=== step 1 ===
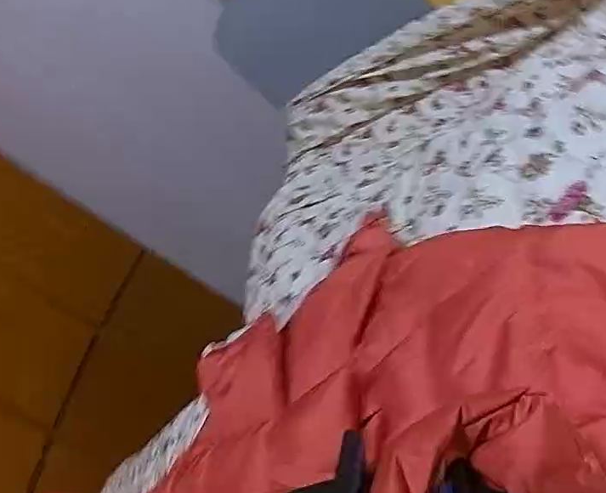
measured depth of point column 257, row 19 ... 0.99 m
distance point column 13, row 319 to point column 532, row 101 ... 1.50 m
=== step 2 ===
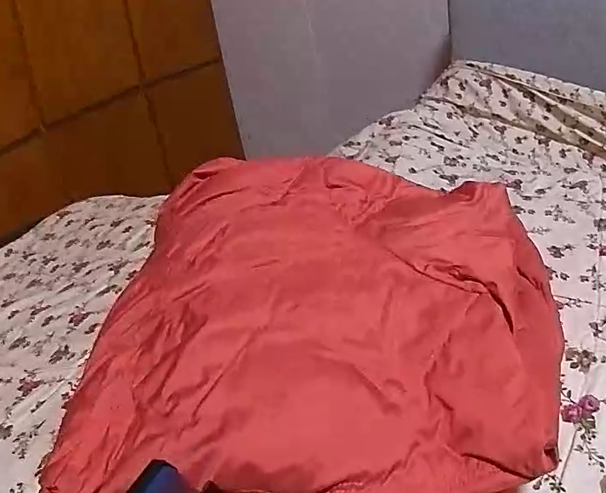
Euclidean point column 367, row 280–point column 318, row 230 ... 0.06 m
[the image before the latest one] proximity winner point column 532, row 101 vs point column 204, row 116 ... Point column 532, row 101
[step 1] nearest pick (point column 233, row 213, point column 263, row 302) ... Point column 263, row 302
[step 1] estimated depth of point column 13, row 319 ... 1.42 m
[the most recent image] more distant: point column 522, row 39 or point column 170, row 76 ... Point column 170, row 76
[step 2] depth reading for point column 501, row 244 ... 0.28 m
